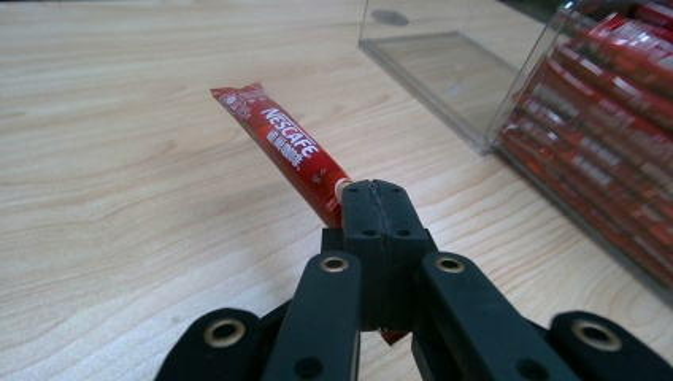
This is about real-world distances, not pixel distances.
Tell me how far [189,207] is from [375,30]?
0.927 ft

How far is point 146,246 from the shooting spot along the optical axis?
6.55 inches

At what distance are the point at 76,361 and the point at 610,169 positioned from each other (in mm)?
276

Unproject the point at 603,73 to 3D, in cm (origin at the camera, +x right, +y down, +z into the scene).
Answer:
(14.9, -6.5, 19.0)

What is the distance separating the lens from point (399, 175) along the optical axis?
0.232 meters

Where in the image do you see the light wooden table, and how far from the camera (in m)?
(119,197), 0.183 m

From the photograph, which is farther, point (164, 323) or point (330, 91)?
point (330, 91)

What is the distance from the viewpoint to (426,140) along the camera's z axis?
26.4 cm

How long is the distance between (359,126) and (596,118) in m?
0.148

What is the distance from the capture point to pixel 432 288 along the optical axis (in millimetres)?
66

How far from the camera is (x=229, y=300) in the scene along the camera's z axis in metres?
0.155

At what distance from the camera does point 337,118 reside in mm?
266

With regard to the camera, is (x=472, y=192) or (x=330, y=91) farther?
(x=330, y=91)

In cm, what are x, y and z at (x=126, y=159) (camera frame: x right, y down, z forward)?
(-12.4, -1.8, 20.2)

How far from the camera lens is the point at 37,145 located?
198mm

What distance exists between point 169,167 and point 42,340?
0.102 meters

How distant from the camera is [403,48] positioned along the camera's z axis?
0.370 meters

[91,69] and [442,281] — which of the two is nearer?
[442,281]
